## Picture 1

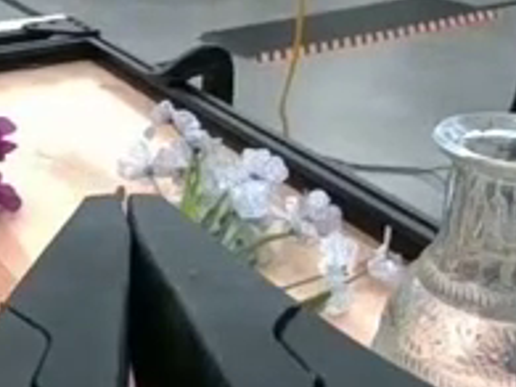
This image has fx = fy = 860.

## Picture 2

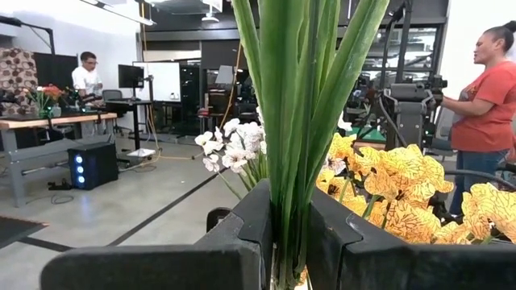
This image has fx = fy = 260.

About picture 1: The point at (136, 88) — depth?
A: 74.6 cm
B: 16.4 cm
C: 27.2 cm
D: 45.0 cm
A: 74.6 cm
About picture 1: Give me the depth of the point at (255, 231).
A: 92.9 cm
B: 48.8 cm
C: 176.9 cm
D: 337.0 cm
B: 48.8 cm
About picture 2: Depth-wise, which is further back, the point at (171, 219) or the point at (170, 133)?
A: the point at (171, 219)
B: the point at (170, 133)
B: the point at (170, 133)
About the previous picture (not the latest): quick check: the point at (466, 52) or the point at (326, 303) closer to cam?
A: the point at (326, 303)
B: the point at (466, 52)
A: the point at (326, 303)
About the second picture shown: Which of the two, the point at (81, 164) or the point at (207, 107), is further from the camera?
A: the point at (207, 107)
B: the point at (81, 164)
A: the point at (207, 107)
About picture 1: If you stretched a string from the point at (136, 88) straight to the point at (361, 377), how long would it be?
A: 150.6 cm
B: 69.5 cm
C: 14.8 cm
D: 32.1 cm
B: 69.5 cm
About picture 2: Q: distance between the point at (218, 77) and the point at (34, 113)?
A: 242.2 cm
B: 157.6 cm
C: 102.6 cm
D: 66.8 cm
A: 242.2 cm
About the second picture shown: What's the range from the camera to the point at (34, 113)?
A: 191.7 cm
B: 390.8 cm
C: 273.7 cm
C: 273.7 cm
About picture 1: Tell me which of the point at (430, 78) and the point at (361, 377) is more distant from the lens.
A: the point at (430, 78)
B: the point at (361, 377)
A: the point at (430, 78)
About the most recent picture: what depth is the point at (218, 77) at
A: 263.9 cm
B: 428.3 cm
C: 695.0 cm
B: 428.3 cm
